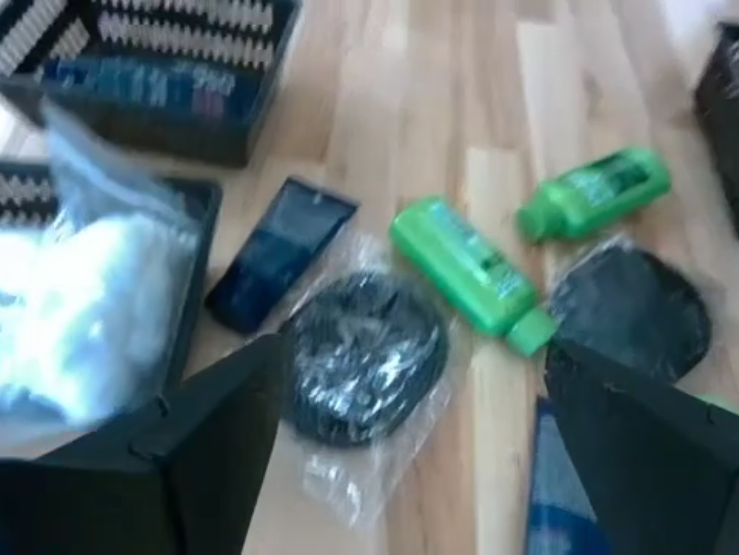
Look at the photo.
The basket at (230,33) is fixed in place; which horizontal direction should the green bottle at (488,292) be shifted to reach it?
left
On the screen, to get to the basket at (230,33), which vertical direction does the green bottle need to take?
up
